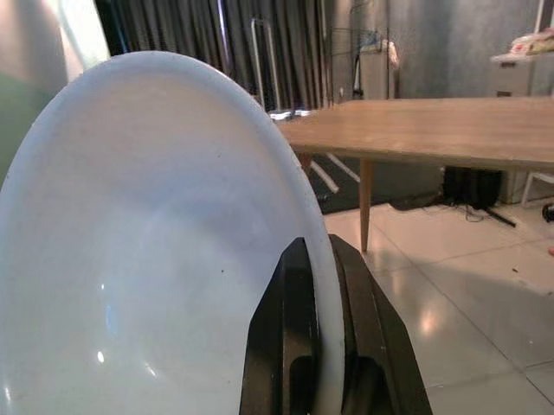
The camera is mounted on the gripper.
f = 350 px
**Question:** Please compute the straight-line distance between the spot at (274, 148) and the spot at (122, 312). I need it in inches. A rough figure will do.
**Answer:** Approx. 4 in.

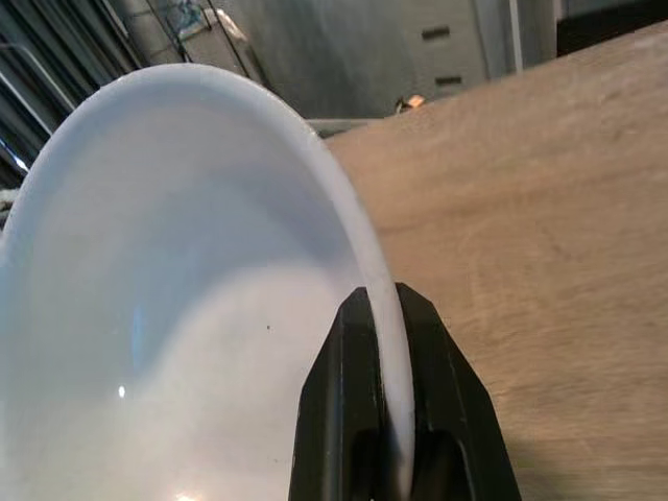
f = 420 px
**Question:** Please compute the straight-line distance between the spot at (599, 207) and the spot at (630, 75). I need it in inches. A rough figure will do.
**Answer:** Approx. 7 in.

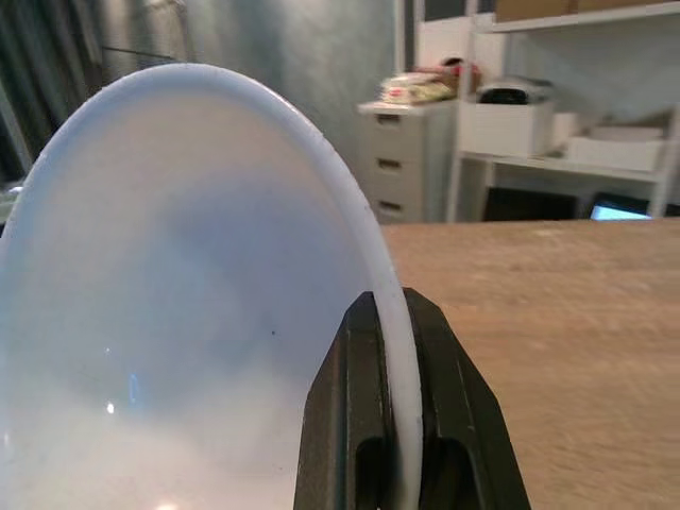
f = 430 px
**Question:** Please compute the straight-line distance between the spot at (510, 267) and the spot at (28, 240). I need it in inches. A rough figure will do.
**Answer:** Approx. 15 in.

